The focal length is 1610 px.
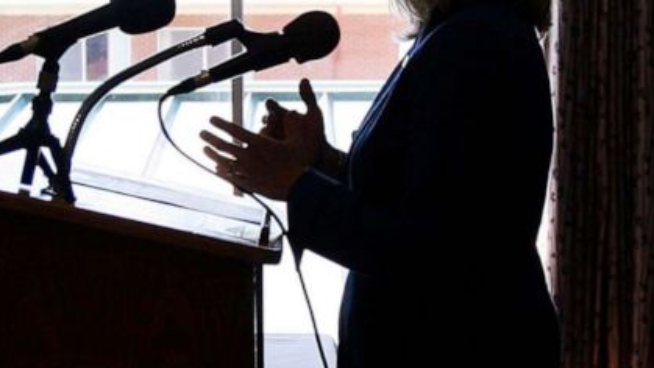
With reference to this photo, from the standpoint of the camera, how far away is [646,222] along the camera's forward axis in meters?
4.49

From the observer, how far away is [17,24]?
5.64 m

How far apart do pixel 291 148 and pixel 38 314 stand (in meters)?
0.29

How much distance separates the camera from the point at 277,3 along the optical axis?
232 inches

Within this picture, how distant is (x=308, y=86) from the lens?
174cm

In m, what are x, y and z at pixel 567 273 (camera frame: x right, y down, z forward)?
(0.68, 0.26, 4.55)

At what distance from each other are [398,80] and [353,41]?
26.5ft

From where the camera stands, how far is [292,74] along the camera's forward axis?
9186 mm

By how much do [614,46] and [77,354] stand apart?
314 cm

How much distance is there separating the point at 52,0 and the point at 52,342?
443 centimetres

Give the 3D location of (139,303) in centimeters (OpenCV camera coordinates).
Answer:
(-18, 11, 156)

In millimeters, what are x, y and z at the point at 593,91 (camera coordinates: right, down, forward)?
(749, -262, 4493)

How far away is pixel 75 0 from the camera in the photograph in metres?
5.66

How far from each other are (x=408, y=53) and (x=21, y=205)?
42 centimetres

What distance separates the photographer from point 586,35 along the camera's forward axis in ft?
14.7

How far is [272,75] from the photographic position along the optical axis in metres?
8.76

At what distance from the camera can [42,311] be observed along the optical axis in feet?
5.14

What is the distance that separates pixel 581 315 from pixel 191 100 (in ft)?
11.4
